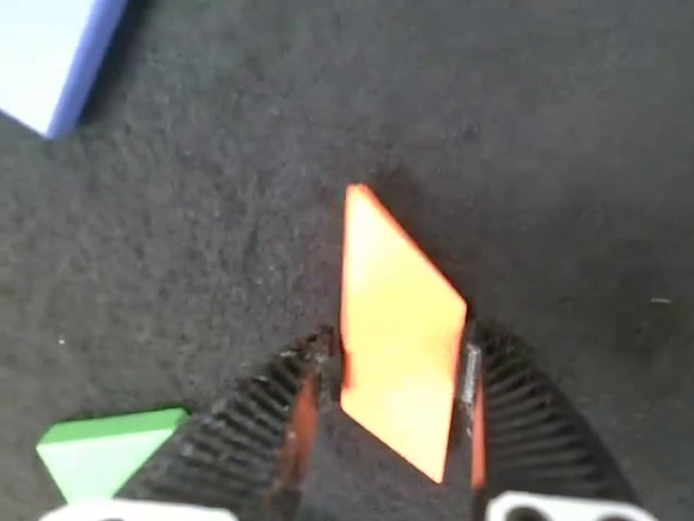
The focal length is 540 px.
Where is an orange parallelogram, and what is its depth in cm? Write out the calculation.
Pixel: (399, 351)
Edge pixels: (342, 331), (463, 336)
Size in the image = √((463 - 342)² + (336 - 331)²) = 121 px
Actual size ≈ 2.7 cm
Distance = focal length × actual size / size in the image = 540 × 2.7 / 121 = 12.0 cm
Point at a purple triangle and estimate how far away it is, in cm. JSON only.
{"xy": [54, 51], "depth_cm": 9.3}
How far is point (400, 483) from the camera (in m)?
0.14
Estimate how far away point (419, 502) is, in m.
0.15
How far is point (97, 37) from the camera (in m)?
0.09
